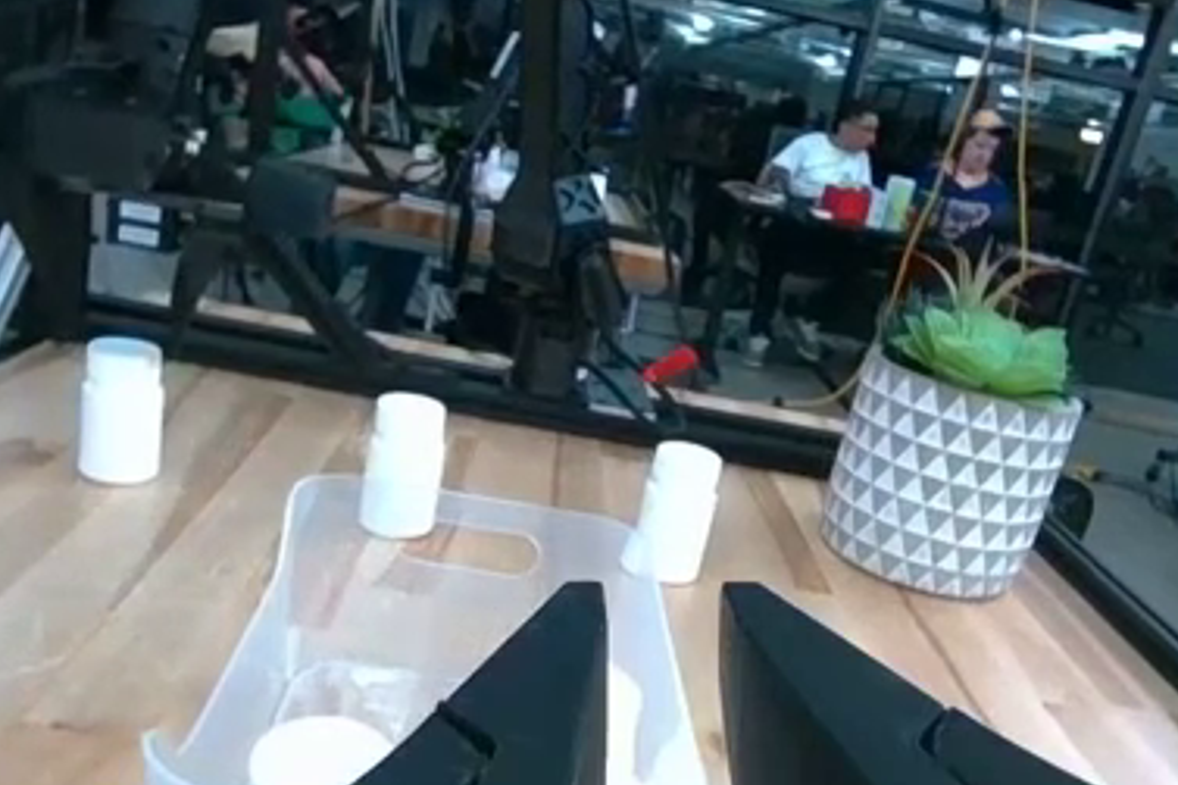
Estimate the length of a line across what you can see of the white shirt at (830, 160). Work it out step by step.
Real size: about 28.6 cm
Endpoints: (784, 169), (866, 154)
Apparent size = sqrt((866 - 784)^2 + (169 - 154)^2) = 83 px
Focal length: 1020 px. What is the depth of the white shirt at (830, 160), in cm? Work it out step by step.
Depth = focal length * real size / apparent size = 1020 * 28.6 / 83 = 351.5 cm
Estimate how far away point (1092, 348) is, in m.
4.064
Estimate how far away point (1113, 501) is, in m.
3.514
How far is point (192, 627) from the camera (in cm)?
43.3
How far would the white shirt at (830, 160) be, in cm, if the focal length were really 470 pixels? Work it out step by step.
Depth = focal length * real size / apparent size = 470 * 28.6 / 83 = 162.0 cm
